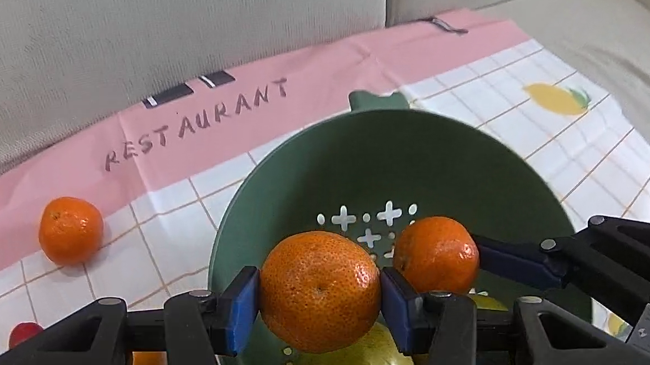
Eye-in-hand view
To grasp the large orange mandarin at <320, 282>, the gripper must open about four centimetres.
Ranking the green perforated plastic bowl and the smooth yellow-green fruit at <372, 364> by depth, the farther comes out as the green perforated plastic bowl.
